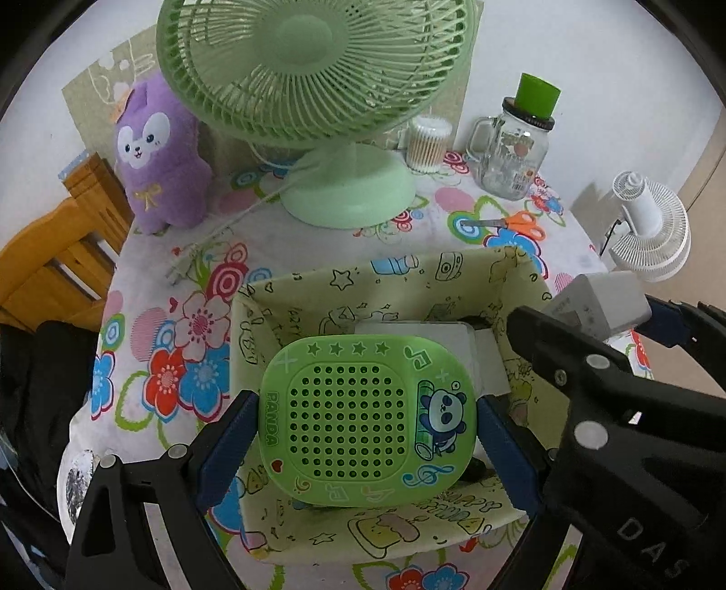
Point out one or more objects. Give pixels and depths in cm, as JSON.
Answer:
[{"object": "yellow-green fabric basket", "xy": [410, 277], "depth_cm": 16.3}, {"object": "green panda speaker", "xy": [368, 420], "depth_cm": 10.2}, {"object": "charger", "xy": [604, 309], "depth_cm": 7.0}]

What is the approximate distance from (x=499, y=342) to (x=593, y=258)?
267mm

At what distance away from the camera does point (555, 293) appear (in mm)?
267

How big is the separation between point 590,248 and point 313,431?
440 mm

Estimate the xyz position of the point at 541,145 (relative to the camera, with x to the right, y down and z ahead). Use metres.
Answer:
(0.220, -0.215, 0.249)

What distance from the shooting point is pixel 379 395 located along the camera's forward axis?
0.11 m

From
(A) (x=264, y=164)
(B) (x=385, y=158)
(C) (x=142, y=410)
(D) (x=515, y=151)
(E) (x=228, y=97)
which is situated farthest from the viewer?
(A) (x=264, y=164)

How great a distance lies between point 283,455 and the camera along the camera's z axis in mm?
97

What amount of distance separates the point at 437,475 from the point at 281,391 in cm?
7.0

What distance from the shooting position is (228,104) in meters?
0.13

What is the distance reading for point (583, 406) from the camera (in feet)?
0.15

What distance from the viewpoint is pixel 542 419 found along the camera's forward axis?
154 mm

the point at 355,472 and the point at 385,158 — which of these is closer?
the point at 355,472

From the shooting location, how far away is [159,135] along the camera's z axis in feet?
0.65

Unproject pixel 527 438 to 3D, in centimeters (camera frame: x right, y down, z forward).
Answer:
(5.2, 3.9, 7.2)

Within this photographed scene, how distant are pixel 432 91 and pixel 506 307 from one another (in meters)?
0.17

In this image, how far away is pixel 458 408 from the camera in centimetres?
10.3

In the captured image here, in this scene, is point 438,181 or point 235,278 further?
point 438,181
